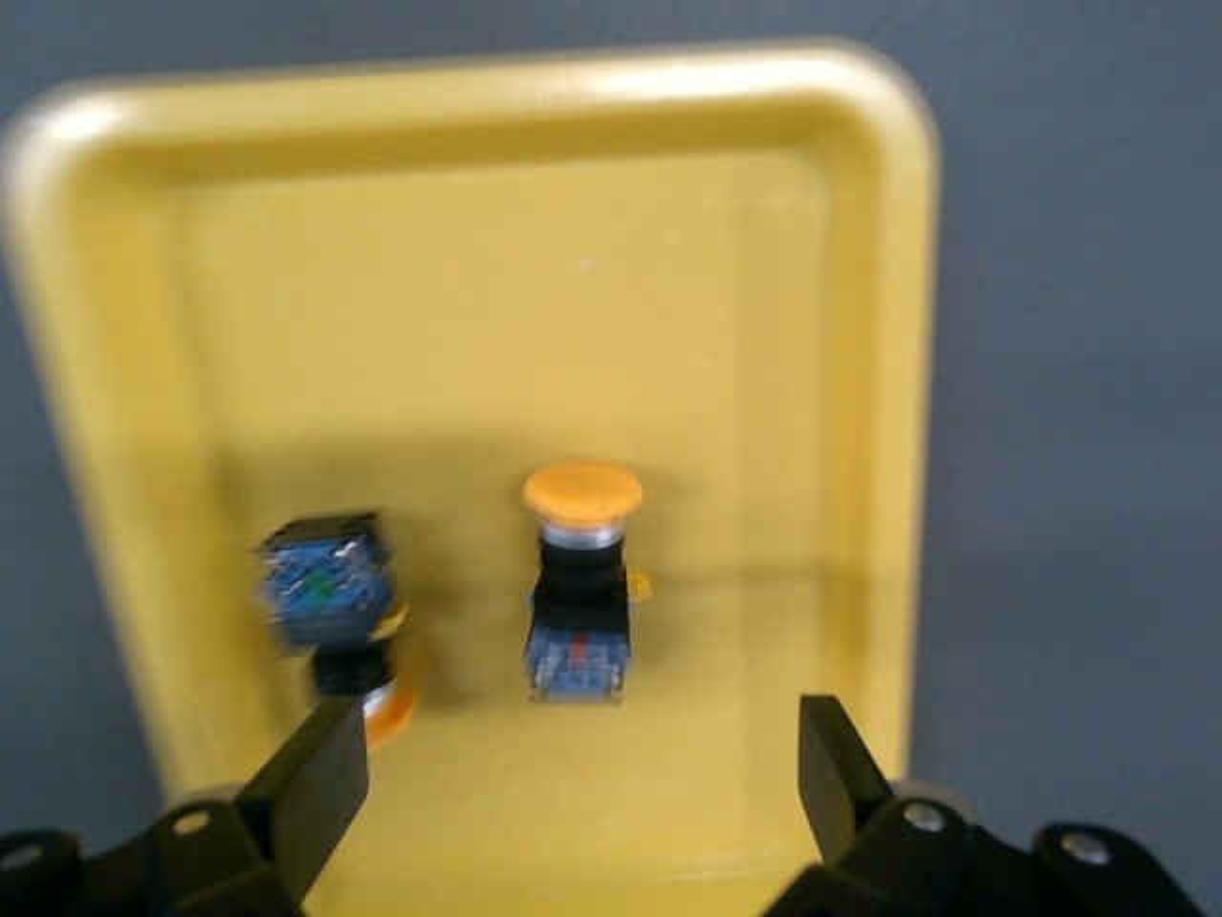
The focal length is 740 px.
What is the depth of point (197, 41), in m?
0.223
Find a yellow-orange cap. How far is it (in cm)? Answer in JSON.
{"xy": [579, 495], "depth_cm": 24.1}
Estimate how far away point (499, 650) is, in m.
0.286
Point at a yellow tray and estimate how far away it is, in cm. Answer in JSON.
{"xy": [392, 287], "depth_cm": 24.4}
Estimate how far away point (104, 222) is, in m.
0.217
